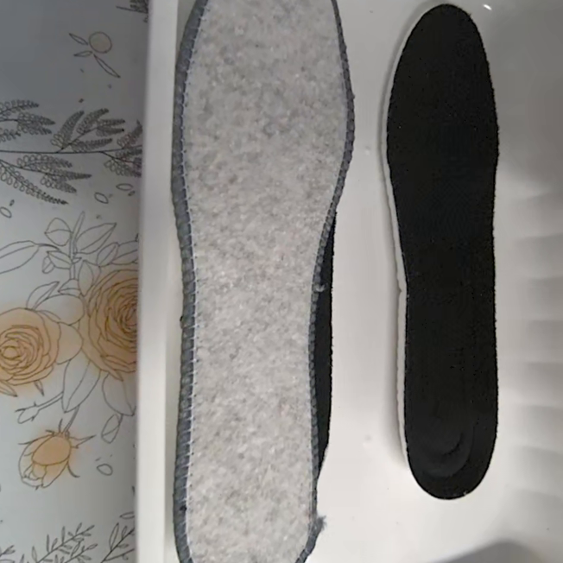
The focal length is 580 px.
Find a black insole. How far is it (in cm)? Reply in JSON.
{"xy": [440, 117], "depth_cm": 29.8}
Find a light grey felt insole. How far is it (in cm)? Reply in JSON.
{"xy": [262, 99], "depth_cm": 24.2}
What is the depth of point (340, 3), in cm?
27.9
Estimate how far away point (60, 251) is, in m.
0.22
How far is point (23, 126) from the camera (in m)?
0.22
